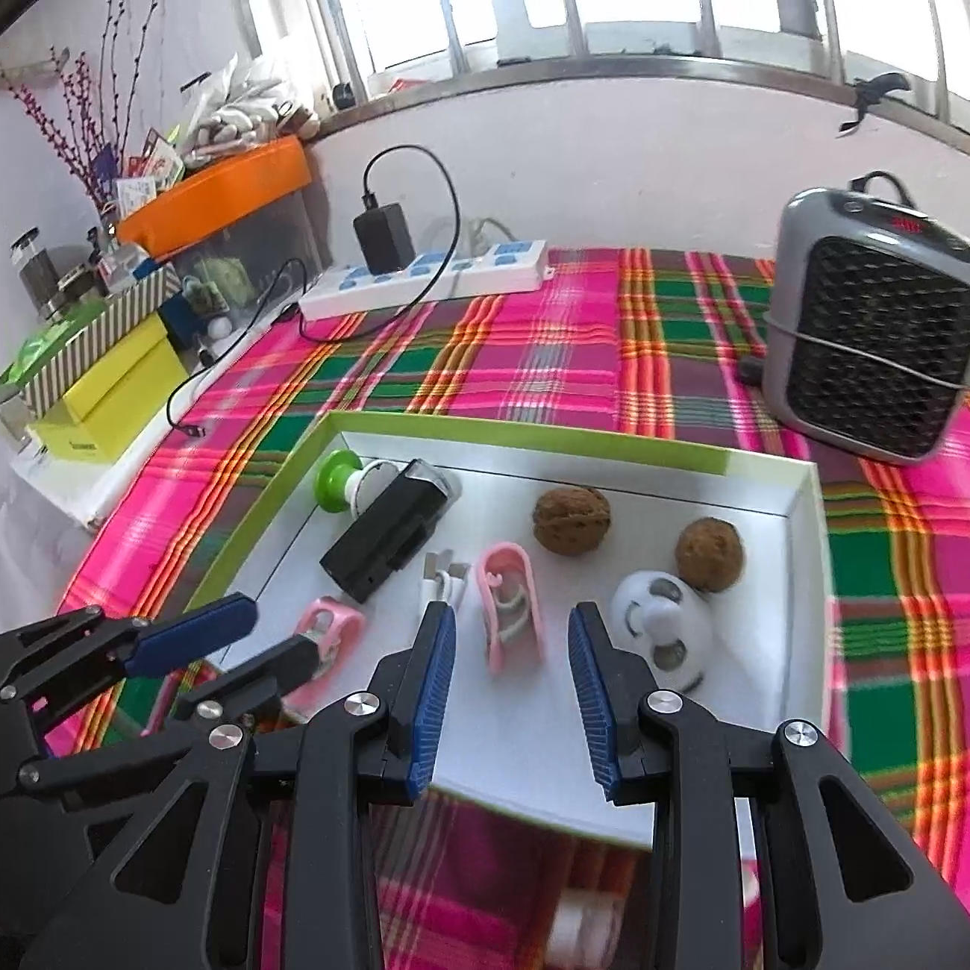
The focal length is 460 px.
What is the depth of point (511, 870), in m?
0.115
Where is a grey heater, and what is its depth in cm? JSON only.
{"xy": [856, 271], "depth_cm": 13.4}
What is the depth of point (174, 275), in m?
0.358
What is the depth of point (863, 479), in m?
0.186
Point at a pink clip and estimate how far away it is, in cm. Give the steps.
Position in the image: (504, 567)
Edges: (482, 611), (537, 603)
Apparent size = √((537 − 482)² + (611 − 603)²) = 56 px
Actual size ≈ 2.1 cm
Distance from the camera = focal length × actual size / apparent size = 460 × 2.1 / 56 = 17.2 cm
